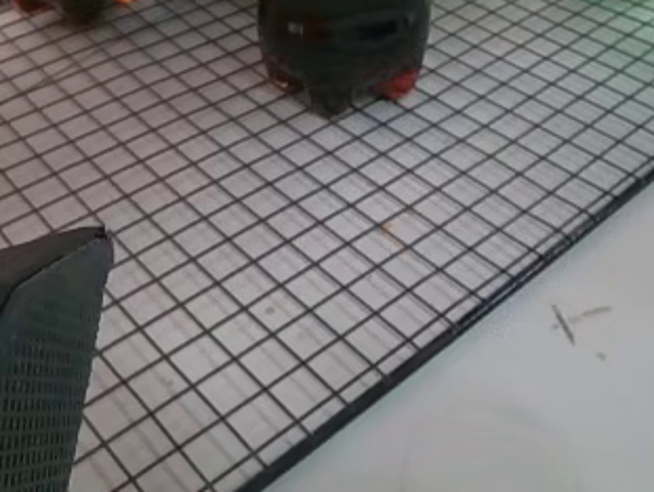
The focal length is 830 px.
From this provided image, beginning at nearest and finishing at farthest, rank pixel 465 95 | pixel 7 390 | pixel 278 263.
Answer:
pixel 7 390, pixel 278 263, pixel 465 95

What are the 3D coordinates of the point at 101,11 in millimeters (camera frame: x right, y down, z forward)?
(-92, -95, 329)

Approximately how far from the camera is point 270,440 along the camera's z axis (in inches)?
7.75

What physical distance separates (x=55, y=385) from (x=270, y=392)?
0.412ft

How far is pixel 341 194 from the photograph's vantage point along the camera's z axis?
0.852 feet

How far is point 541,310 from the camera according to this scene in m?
0.225

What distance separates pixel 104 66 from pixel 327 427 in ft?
0.591

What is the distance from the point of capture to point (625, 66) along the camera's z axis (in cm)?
31.3

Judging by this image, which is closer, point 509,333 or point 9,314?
point 9,314

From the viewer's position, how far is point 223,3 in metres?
0.348

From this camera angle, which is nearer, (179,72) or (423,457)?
(423,457)

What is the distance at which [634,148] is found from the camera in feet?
0.904

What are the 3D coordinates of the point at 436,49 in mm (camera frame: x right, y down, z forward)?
(43, -77, 322)

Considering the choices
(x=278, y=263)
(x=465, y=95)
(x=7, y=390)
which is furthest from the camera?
(x=465, y=95)

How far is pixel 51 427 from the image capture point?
0.272 feet

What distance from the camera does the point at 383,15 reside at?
26.4 centimetres

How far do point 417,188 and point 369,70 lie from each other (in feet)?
0.149

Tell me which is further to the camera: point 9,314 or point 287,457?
point 287,457

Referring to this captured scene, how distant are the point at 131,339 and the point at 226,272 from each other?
3.3cm

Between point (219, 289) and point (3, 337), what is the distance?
0.522ft

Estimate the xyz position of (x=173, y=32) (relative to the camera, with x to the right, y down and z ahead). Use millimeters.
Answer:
(-63, -87, 330)

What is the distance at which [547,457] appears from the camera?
0.194 metres

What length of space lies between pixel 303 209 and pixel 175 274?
4.5 cm
